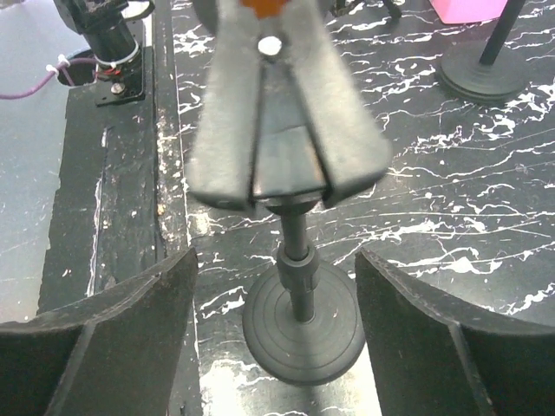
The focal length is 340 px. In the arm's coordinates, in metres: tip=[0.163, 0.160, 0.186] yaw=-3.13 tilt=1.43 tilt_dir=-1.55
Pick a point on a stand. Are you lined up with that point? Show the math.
Stand: at (479, 74)
Spot straight below the gripper: (274, 256)
Offset right in the picture ≈ 0.241 m
Offset up in the picture ≈ 0.304 m
Picture right, in the arm's axes = (cos(yaw), sin(yaw)) = (cos(-3.13), sin(-3.13)) = (-1.000, -0.012)
Picture up, in the arm's axes = (-sin(yaw), cos(yaw)) = (0.012, -1.000)
Move = offset right × picture right + offset up × picture up = 0.241 × (-1.000, -0.012) + 0.304 × (0.012, -1.000) = (-0.237, -0.307) m
New position = tip + move = (0.163, 0.160) + (-0.237, -0.307) = (-0.074, -0.147) m
Distance to move = √((-0.237)² + (-0.307)²) = 0.388 m
Lined up (within 0.02 m)? 0.388 ≥ 0.02, so no
